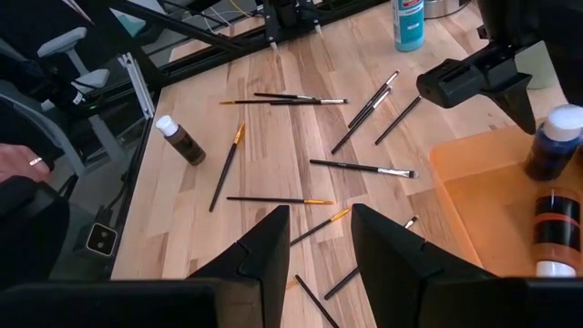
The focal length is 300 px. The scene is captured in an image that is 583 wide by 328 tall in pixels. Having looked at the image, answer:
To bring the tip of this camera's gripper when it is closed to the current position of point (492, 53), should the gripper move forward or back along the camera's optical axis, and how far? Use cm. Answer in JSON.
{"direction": "forward", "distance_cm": 12.8}

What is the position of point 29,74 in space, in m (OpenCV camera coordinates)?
(-0.606, -0.202, 0.660)

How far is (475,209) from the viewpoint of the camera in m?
0.33

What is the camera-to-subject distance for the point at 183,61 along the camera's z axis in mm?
738

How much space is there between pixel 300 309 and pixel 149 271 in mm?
236

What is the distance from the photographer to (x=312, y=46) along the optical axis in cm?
63.4

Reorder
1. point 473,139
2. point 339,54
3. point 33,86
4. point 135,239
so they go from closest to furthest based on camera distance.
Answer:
1. point 473,139
2. point 135,239
3. point 339,54
4. point 33,86

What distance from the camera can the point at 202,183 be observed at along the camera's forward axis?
1.623ft

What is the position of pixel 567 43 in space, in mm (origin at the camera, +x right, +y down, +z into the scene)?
(213, -96, 232)

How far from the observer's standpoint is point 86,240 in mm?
425

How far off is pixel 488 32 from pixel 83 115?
0.90 metres

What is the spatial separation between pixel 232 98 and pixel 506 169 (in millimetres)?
484

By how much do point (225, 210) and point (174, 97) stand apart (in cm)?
37.8

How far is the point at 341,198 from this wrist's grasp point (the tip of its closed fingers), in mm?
293

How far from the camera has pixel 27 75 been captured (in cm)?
65.9

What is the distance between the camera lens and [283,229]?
0.08 m

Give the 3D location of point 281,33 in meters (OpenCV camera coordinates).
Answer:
(-0.037, -0.295, 0.665)

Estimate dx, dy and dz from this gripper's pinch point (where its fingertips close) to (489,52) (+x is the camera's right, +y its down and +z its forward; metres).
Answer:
(0.144, -0.109, 0.129)

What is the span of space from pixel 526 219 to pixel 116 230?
581 mm

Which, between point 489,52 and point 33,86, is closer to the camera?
point 489,52

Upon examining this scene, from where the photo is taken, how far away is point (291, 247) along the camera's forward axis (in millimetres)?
377

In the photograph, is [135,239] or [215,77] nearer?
[135,239]

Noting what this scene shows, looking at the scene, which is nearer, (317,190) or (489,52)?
(489,52)

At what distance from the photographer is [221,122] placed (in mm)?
576

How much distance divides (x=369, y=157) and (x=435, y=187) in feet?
0.32

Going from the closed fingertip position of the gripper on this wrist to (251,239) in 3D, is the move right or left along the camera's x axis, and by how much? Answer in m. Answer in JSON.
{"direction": "left", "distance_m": 0.022}

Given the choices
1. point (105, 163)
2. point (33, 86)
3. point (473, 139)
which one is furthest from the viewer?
point (105, 163)
